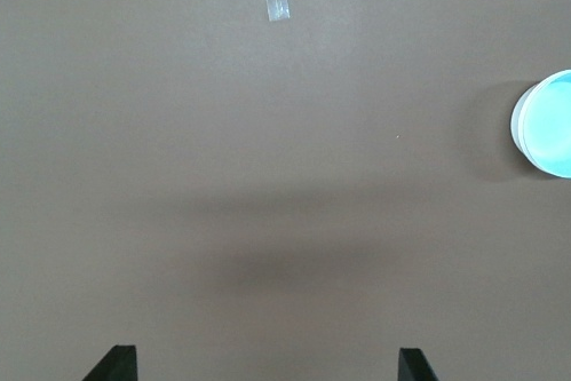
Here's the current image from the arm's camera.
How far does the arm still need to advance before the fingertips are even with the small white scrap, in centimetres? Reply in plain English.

36.8 cm more.

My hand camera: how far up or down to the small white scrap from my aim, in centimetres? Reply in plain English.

The small white scrap is 24.4 cm up.

